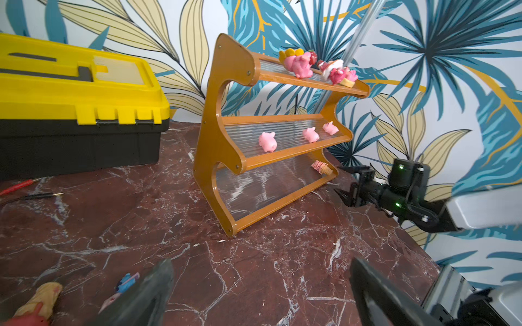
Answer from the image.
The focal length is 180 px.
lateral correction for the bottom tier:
left
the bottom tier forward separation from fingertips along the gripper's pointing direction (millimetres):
366
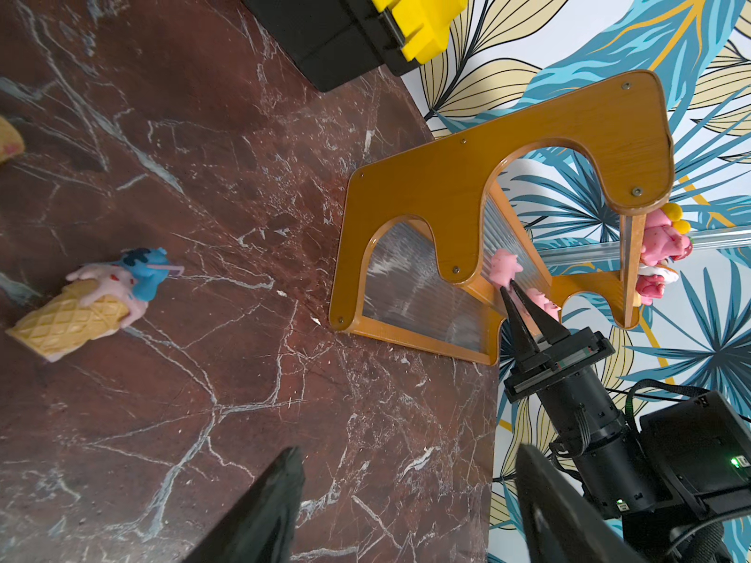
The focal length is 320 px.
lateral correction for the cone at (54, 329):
left
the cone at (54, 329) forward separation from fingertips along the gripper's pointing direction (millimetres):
71
